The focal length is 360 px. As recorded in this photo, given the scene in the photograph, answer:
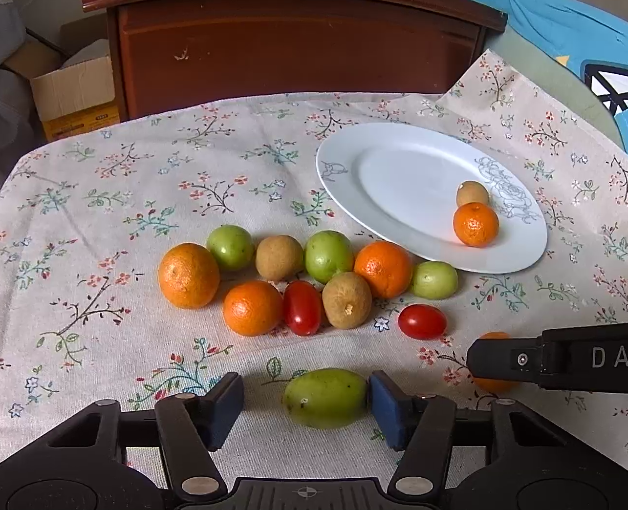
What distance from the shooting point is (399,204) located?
0.275 meters

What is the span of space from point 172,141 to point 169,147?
11 millimetres

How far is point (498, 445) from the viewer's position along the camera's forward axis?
66 mm

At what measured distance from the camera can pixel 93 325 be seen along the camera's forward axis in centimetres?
17.5

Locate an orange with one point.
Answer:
(475,224)

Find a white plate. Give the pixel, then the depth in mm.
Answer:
(405, 169), 316 mm

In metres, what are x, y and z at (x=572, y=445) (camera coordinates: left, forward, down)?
(-0.060, 0.059, 0.042)

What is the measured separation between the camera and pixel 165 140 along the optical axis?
1.048 ft

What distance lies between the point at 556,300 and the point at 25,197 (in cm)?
44.5

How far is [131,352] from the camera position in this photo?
0.168 metres

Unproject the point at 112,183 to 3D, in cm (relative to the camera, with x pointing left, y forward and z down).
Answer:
(17.0, 27.2, -6.4)

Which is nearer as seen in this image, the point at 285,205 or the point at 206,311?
the point at 206,311

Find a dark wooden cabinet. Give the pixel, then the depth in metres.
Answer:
(288, 37), 0.344 metres

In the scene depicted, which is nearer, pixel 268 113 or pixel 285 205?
pixel 285 205

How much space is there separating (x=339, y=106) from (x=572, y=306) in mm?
324

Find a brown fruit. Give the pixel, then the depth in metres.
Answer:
(472, 194), 0.263 metres

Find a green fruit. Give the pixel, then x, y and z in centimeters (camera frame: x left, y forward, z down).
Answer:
[326,397], at (-0.5, 14.0, 5.8)

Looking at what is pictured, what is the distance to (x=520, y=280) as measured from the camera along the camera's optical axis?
0.236 m

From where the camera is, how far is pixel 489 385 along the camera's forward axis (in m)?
0.170

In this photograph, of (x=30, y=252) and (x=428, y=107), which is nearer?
(x=30, y=252)

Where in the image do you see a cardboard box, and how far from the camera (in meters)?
(75, 91), 0.388 meters

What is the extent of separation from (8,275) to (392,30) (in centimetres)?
45.0

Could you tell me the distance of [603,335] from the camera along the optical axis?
7.9cm
